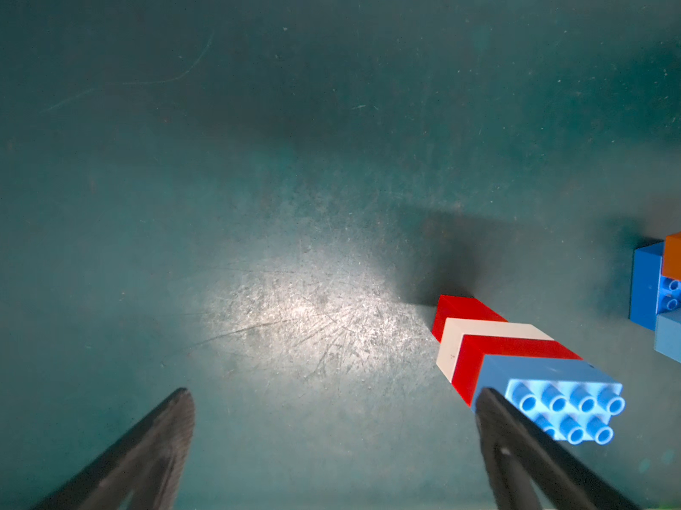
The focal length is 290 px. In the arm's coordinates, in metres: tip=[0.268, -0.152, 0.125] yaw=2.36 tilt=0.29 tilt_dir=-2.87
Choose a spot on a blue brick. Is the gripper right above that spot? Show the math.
Blue brick: at (561, 391)
Spot straight below the gripper: (311, 288)
Offset right in the picture ≈ 0.110 m
Offset up in the picture ≈ -0.021 m
Picture right, in the arm's axes = (cos(yaw), sin(yaw)) = (cos(2.36), sin(2.36)) = (-0.710, 0.704)
Picture up, in the arm's axes = (-sin(yaw), cos(yaw)) = (-0.704, -0.710)
Move = offset right × picture right + offset up × picture up = 0.110 × (-0.710, 0.704) + (-0.021) × (-0.704, -0.710) = (-0.063, 0.092) m
Target = tip + move = (0.268, -0.152) + (-0.063, 0.092) = (0.205, -0.060) m
Length of the move = √((-0.063)² + 0.092²) = 0.112 m
Lined up (within 0.02 m)? 0.112 ≥ 0.02, so no
